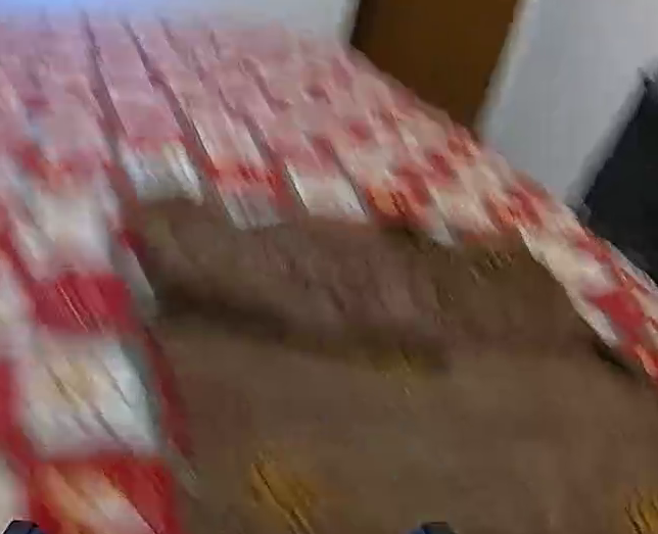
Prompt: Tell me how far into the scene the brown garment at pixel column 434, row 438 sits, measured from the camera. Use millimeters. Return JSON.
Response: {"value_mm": 368}

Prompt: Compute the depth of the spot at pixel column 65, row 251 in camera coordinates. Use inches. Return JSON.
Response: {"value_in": 17}

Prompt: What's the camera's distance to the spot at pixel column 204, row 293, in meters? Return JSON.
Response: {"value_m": 0.42}

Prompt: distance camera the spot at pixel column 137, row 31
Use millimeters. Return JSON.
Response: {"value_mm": 1169}

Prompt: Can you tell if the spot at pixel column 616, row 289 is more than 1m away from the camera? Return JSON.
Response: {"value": false}

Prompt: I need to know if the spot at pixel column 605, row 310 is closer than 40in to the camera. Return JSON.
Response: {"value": true}

